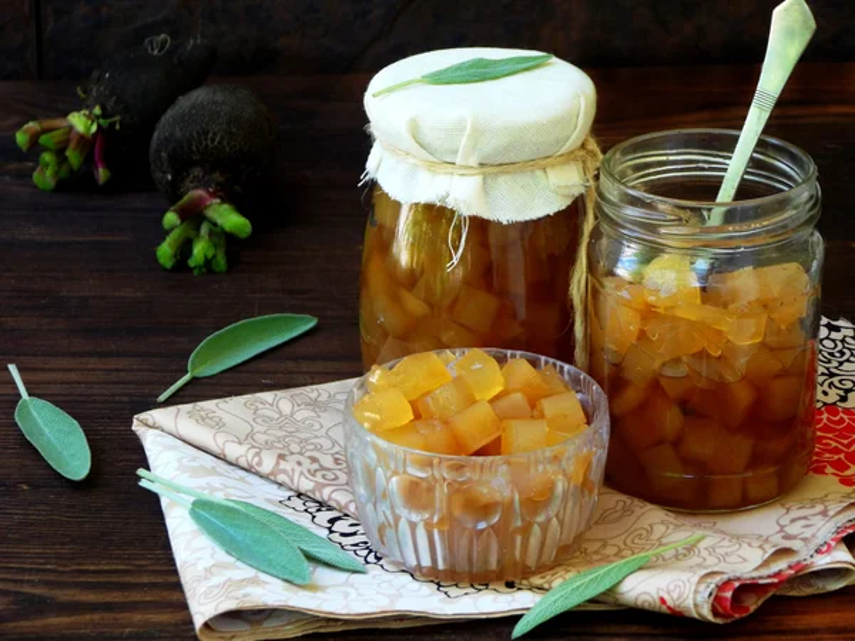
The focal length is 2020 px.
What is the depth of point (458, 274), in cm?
73.2
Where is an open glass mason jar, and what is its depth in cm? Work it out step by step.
Location: (707, 318)
Edges: (701, 130), (710, 509)
Size in pixels = sqrt((710 - 701)^2 + (509 - 130)^2) = 379 px
True size ≈ 13.1 cm
Distance from the camera = focal length * true size / size in pixels = 2020 * 13.1 / 379 = 69.8 cm
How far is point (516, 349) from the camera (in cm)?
74.6
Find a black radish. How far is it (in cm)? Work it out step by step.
Location: (117, 110)
Edges: (33, 175), (205, 43)
Size in pixels = sqrt((205 - 33)^2 + (175 - 43)^2) = 217 px
True size ≈ 11.1 cm
Distance from the camera = focal length * true size / size in pixels = 2020 * 11.1 / 217 = 103.3 cm
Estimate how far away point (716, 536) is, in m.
0.692
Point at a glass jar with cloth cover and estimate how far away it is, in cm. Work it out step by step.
Location: (476, 208)
Edges: (451, 345), (502, 49)
Size in pixels = sqrt((502 - 451)^2 + (345 - 49)^2) = 300 px
True size ≈ 10.9 cm
Distance from the camera = focal length * true size / size in pixels = 2020 * 10.9 / 300 = 73.4 cm
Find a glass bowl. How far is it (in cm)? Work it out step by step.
Location: (479, 494)
Edges: (359, 512), (602, 475)
Size in pixels = sqrt((602 - 359)^2 + (512 - 475)^2) = 246 px
True size ≈ 8.1 cm
Distance from the camera = focal length * true size / size in pixels = 2020 * 8.1 / 246 = 66.5 cm
